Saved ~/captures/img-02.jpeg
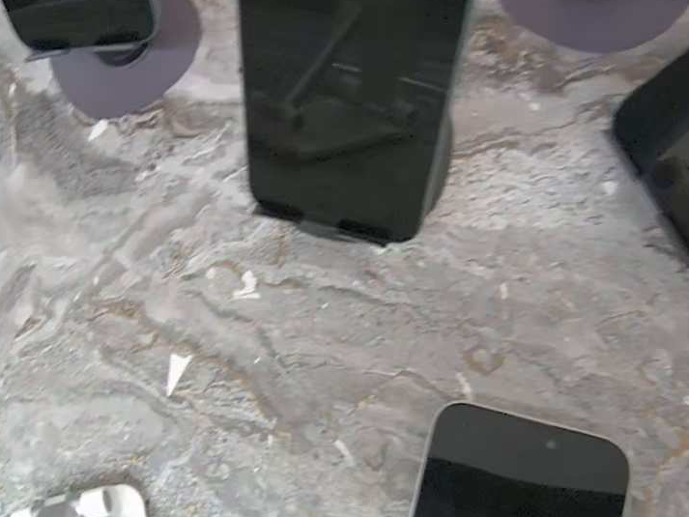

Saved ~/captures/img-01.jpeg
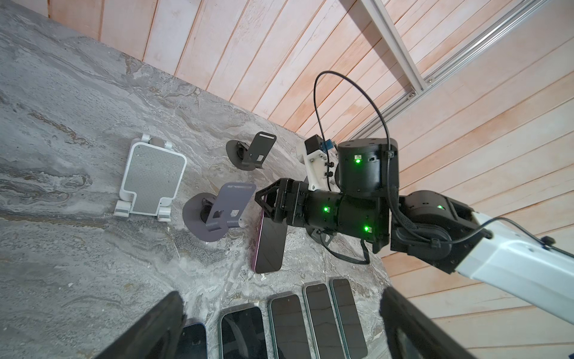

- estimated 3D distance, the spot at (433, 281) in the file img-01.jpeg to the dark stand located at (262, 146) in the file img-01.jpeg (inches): 27.1
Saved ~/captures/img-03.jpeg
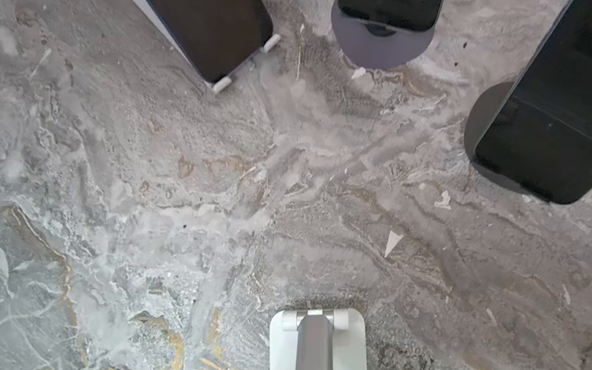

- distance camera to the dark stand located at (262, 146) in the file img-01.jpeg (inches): 17.4
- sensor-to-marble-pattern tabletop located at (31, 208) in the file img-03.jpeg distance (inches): 12.8
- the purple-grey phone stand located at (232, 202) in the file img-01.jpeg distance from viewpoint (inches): 11.9
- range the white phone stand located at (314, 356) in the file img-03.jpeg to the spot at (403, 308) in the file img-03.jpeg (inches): 3.1
